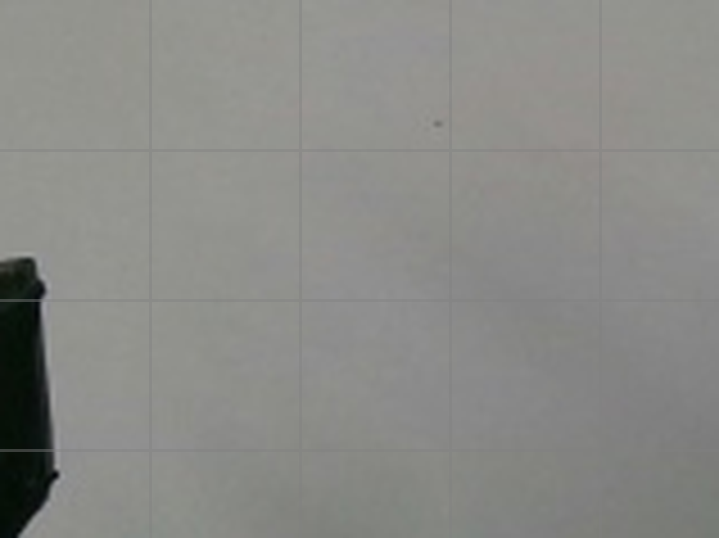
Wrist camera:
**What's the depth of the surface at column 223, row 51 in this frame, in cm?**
23.4 centimetres.

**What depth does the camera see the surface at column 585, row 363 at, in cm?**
17.1 centimetres.

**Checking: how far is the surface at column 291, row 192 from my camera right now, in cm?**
20.5 centimetres.

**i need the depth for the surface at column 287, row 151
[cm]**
21.2 centimetres.

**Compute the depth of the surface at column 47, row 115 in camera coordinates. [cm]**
23.0 centimetres.

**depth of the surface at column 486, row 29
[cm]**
22.7 centimetres.

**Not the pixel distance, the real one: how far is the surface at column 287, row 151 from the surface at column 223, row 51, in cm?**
3.9 centimetres.

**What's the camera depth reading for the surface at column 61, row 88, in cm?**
23.5 centimetres.

